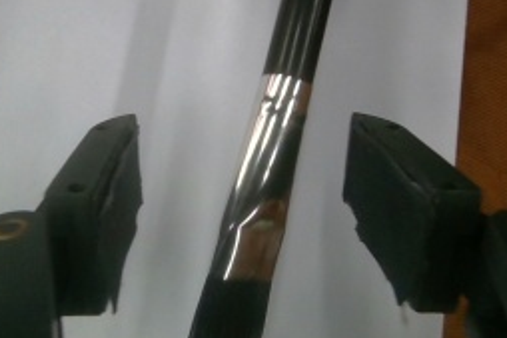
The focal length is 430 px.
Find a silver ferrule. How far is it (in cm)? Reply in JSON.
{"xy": [258, 201], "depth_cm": 9.6}
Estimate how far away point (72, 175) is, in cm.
7.5
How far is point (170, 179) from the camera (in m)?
0.155
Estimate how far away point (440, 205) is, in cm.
6.8
